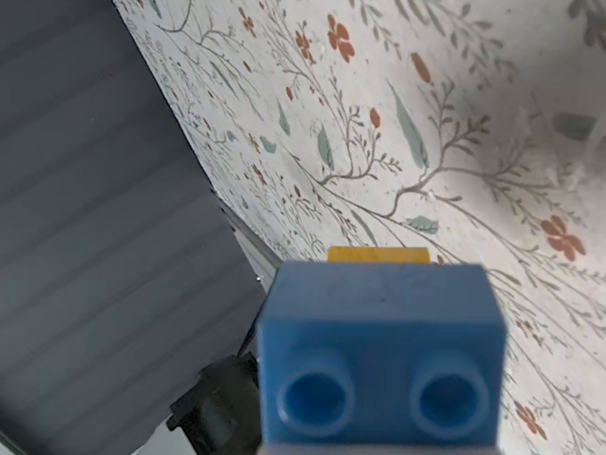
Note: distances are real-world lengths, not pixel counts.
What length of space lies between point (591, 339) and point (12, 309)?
673mm

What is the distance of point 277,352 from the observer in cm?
7.3

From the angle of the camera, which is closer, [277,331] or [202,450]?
[277,331]

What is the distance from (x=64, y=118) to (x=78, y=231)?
0.120 m

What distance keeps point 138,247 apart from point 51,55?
219mm

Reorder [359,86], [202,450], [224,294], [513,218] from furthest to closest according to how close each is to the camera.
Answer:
1. [224,294]
2. [202,450]
3. [359,86]
4. [513,218]

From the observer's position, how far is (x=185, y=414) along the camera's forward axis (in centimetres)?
48.9

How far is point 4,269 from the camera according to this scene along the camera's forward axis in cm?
69.1

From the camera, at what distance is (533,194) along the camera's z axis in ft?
0.528

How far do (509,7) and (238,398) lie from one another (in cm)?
40.9

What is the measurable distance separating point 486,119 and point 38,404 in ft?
2.440

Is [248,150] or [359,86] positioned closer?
[359,86]

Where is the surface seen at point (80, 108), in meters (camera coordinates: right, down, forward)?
(-0.223, -0.111, 0.665)

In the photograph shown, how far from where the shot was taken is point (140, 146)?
2.326 ft

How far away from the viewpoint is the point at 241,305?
86.0cm

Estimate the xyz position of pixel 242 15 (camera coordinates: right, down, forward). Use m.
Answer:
(-0.027, -0.094, 0.302)

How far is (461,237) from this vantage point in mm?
215

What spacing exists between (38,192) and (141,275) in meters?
0.150

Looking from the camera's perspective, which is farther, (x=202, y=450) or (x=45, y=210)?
(x=45, y=210)

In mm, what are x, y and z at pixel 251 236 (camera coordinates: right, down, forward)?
(-53, 11, 690)

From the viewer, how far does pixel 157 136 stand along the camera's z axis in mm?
715

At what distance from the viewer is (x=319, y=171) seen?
0.328 m

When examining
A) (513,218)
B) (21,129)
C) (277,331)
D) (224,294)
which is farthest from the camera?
(224,294)
